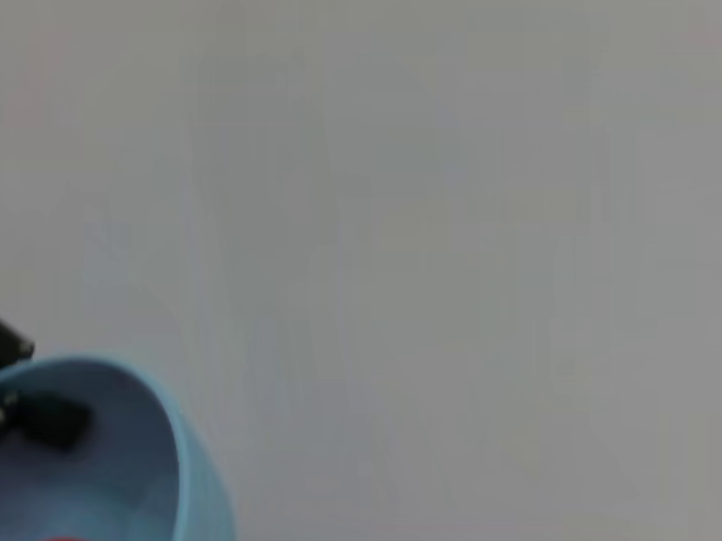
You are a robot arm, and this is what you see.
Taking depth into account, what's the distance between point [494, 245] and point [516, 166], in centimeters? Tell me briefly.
Somewhere around 4.0 centimetres.
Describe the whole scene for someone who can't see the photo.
Most of the view is a plain, pale grey surface with no clear markings. In the lower left corner is part of a light blue rounded container, with dark blurry parts at its left side and a bit of red at the bottom edge.
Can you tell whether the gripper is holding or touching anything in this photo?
No, it isn't clear, because the dark parts at the left edge are blurry and cut off, and no definite grip can be seen.
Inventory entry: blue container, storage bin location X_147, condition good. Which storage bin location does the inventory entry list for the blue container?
The listed storage bin location is X_147.
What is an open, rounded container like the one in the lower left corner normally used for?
It is normally used for holding things, such as food or small items.
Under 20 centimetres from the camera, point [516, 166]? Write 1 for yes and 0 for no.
0
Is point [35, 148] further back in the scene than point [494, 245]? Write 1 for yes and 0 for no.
1
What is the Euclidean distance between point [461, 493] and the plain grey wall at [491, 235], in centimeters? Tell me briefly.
~14.3 centimetres
